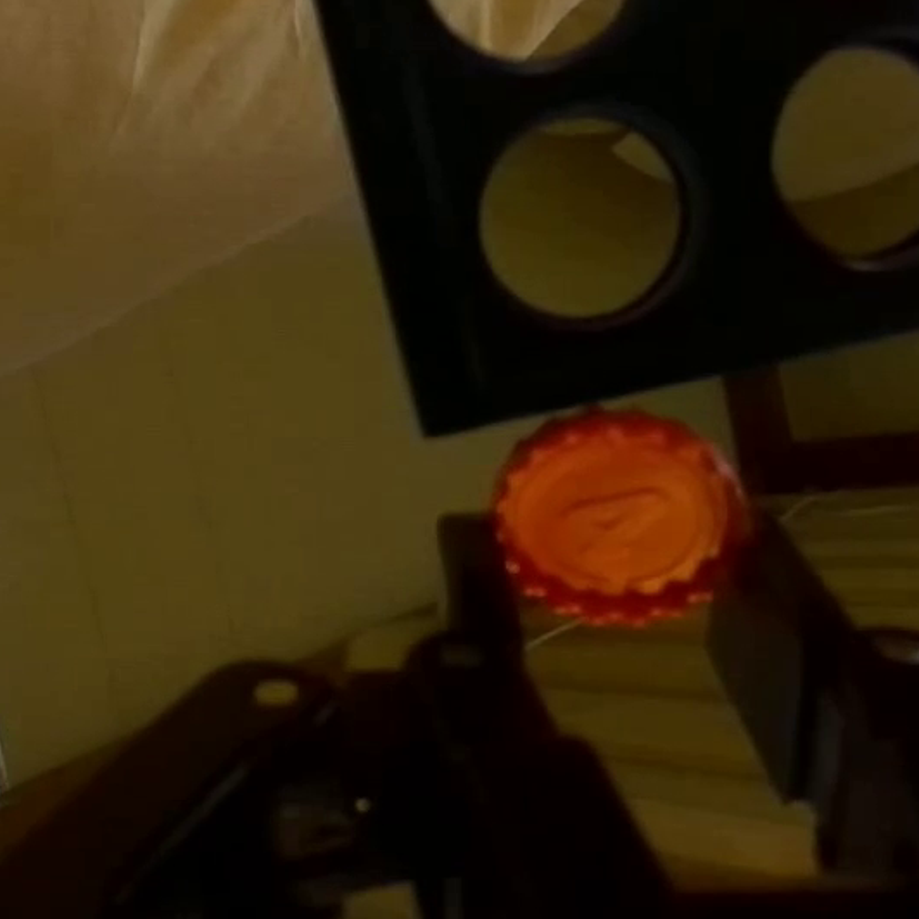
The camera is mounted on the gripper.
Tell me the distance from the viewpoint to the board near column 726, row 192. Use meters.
Roughly 0.147 metres from the viewpoint.
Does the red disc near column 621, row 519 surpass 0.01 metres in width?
yes
